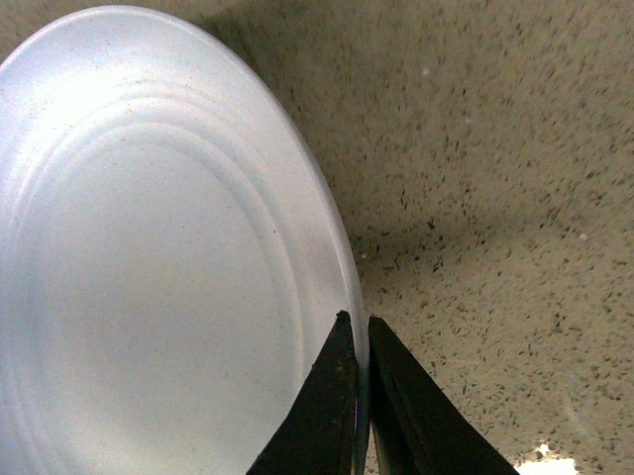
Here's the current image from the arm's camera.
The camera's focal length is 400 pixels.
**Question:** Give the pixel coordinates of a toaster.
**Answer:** I can't spot any toaster.

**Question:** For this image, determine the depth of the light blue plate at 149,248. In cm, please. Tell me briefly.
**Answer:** Estimated at 15.0 cm.

